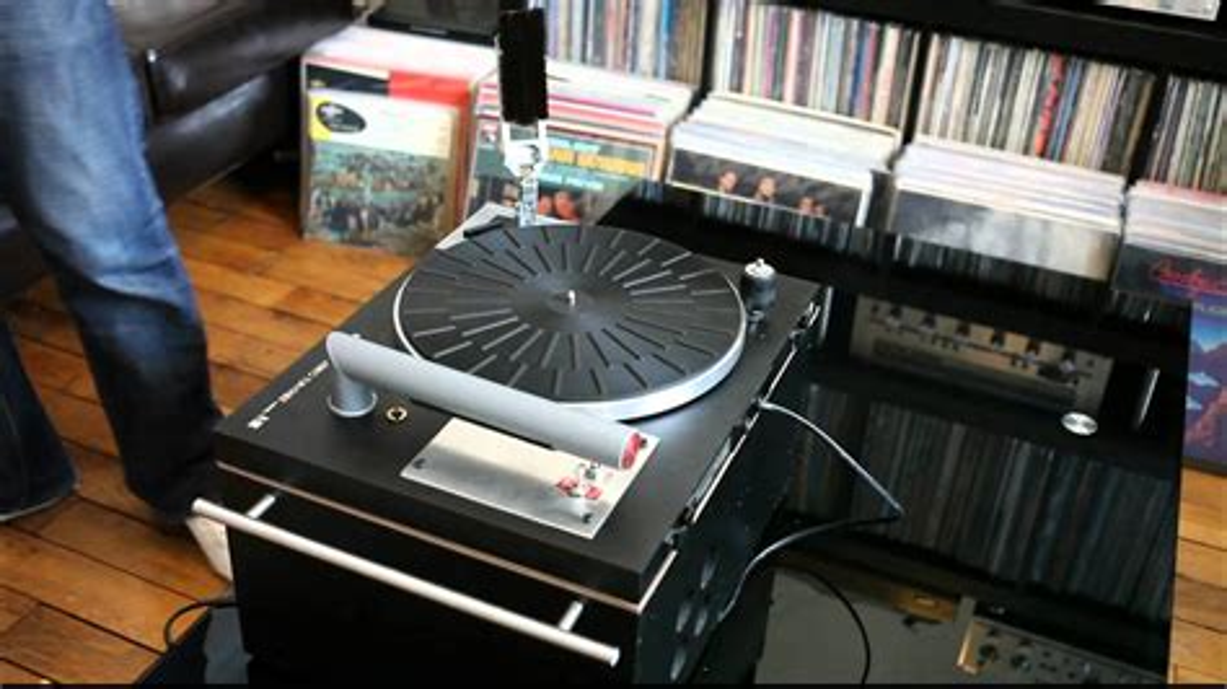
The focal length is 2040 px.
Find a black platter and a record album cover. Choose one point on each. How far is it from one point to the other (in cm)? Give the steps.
Black platter: pixel (575, 317), depth ≈ 181.2 cm
Record album cover: pixel (770, 187), depth ≈ 289.1 cm
Offset across the image ≈ 32.3 cm
Depth offset = 289.1 - 181.2 = 107.9 cm
Distance = √(offset across the image² + depth offset²) = √(32.3² + 107.9²) = 112.6 cm
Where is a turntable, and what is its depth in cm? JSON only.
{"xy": [519, 464], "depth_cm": 169.4}
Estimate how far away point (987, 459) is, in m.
1.94
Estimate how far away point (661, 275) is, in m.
1.89
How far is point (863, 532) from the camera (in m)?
1.88
